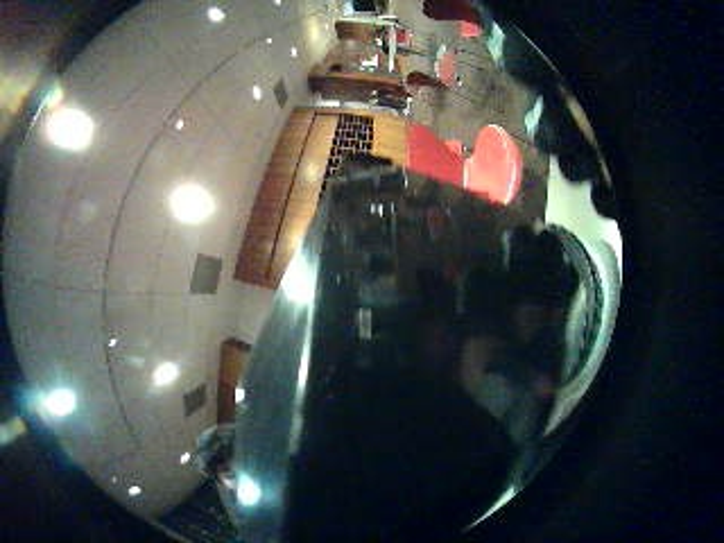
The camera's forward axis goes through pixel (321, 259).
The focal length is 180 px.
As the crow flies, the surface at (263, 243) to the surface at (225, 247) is 58 centimetres.
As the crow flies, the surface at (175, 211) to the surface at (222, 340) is 222 centimetres.
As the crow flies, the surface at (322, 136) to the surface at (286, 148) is 64 centimetres.
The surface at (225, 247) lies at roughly 236 centimetres from the camera.
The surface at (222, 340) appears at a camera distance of 261 centimetres.
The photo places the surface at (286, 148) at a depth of 262 centimetres.
